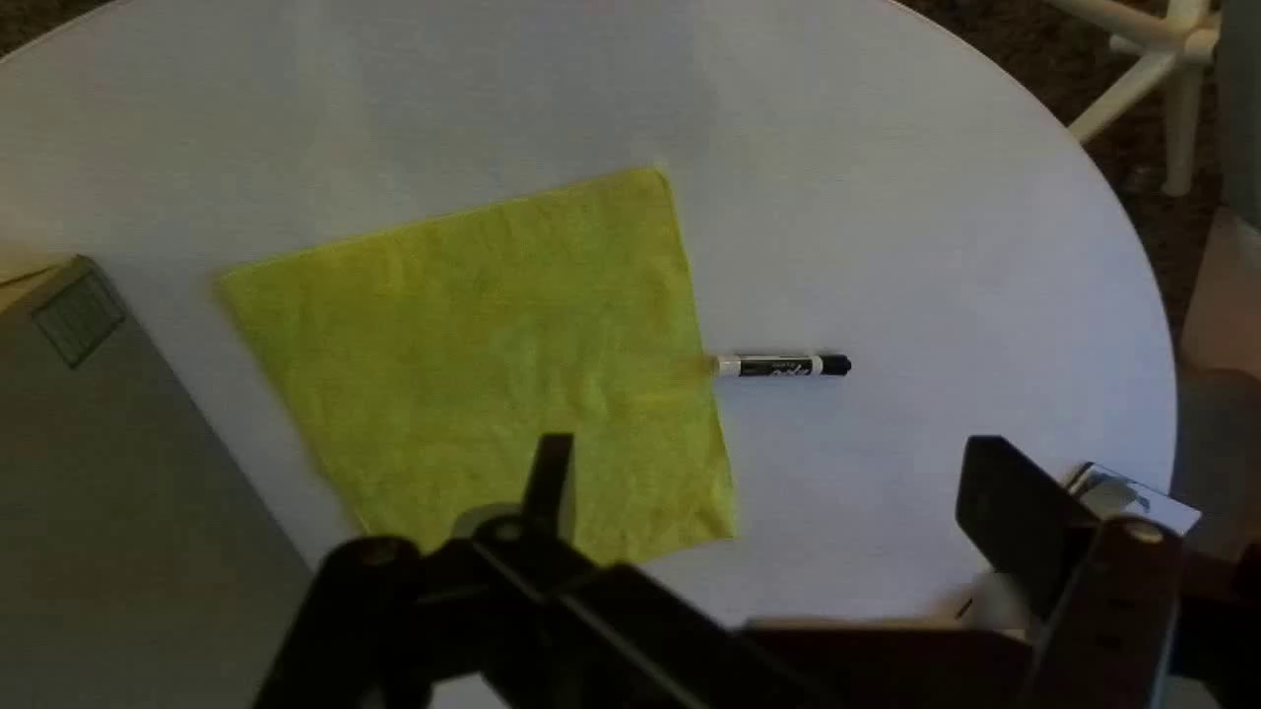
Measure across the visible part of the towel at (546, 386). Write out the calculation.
Actual size: about 32.4 cm
Opposite edges: (307, 447), (702, 348)
Size in pixels = sqrt((702 - 307)^2 + (447 - 348)^2) = 407 px
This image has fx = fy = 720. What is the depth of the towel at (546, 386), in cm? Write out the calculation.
Distance from the camera = focal length * actual size / size in pixels = 720 * 32.4 / 407 = 57.3 cm
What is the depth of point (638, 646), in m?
0.084
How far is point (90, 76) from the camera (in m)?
0.432
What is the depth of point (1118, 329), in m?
0.657
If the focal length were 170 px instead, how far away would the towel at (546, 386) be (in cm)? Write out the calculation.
Distance from the camera = focal length * actual size / size in pixels = 170 * 32.4 / 407 = 13.5 cm
